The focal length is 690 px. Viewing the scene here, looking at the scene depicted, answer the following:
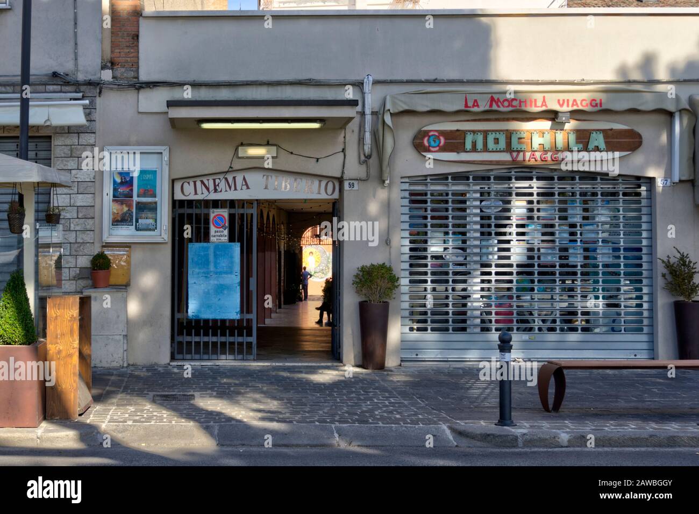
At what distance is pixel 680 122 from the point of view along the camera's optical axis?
460 inches

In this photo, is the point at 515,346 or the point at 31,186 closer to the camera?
the point at 31,186

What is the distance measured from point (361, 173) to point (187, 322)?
397 centimetres

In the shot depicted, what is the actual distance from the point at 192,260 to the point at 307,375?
9.55 ft

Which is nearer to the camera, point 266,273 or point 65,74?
point 65,74

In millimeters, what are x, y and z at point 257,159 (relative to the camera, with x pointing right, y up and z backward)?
(-1567, 1649, -11742)

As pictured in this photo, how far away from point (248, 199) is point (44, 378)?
16.3 ft

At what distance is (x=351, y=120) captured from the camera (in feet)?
36.4

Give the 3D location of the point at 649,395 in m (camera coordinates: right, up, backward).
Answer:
(4.15, -1.91, -9.55)

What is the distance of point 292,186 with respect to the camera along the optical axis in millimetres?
11859

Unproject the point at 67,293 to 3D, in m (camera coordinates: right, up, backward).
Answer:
(-4.73, -0.61, -11.60)

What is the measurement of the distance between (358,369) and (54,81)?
279 inches

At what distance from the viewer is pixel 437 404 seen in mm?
8875

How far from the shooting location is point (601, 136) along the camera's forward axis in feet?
38.7

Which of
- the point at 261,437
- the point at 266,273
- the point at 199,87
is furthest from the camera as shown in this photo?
the point at 266,273

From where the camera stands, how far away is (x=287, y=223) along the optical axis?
25.8 meters

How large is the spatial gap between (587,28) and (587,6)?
615cm

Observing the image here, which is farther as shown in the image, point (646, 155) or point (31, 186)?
point (646, 155)

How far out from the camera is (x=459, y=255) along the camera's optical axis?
39.3 ft

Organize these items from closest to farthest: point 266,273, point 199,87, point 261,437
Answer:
point 261,437 → point 199,87 → point 266,273

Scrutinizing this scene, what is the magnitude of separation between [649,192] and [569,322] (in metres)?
2.68

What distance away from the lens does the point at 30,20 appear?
1041 centimetres

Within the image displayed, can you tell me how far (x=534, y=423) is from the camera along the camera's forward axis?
7.75 metres
